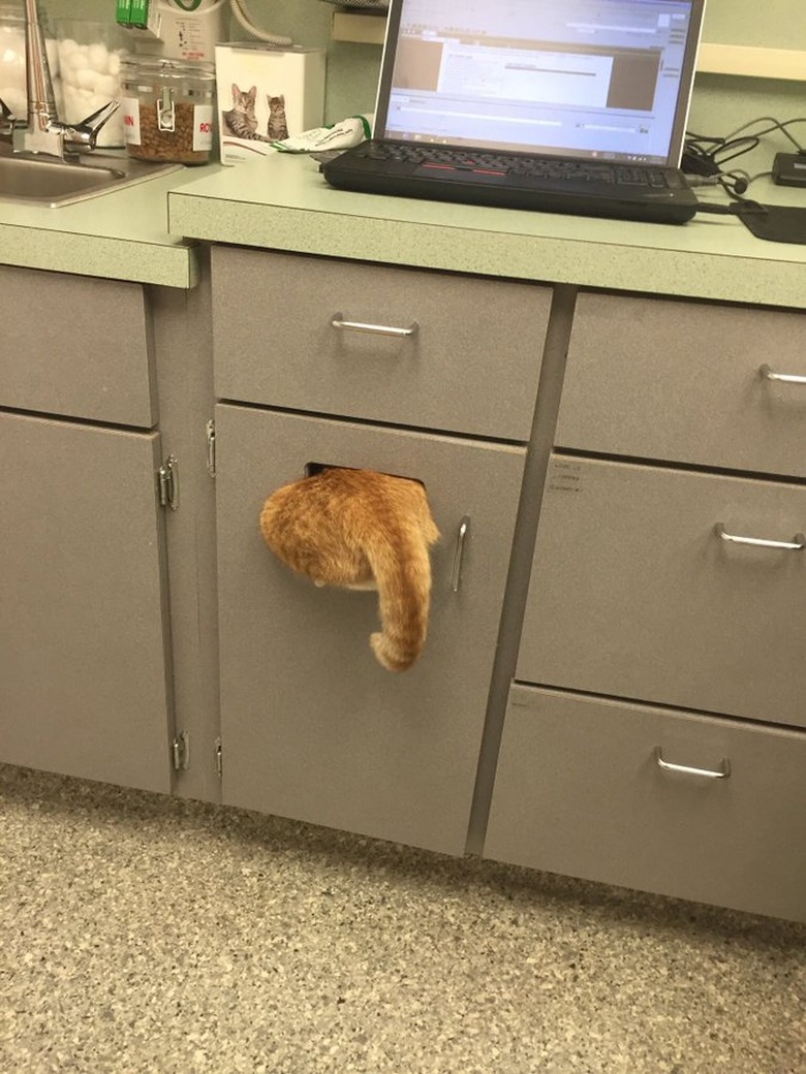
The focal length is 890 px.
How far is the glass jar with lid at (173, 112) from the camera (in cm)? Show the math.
Edges: (167, 59), (167, 163)
Real span: about 15.4 cm
Span in pixels = 163 - 59 = 104 px
Depth = focal length * real span / span in pixels = 890 * 15.4 / 104 = 131.8 cm
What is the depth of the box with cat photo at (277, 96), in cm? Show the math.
Edges: (230, 43), (230, 164)
Real span: about 17.6 cm
Span in pixels = 164 - 43 = 121 px
Depth = focal length * real span / span in pixels = 890 * 17.6 / 121 = 129.5 cm
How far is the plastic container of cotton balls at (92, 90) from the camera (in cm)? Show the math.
Edges: (99, 21), (100, 147)
Real span: about 19.6 cm
Span in pixels = sqrt((100 - 99)^2 + (147 - 21)^2) = 126 px
Depth = focal length * real span / span in pixels = 890 * 19.6 / 126 = 138.4 cm
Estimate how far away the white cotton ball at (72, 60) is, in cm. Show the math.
Edges: (72, 41), (72, 79)
Real span: about 5.9 cm
Span in pixels = 79 - 41 = 38 px
Depth = focal length * real span / span in pixels = 890 * 5.9 / 38 = 138.2 cm
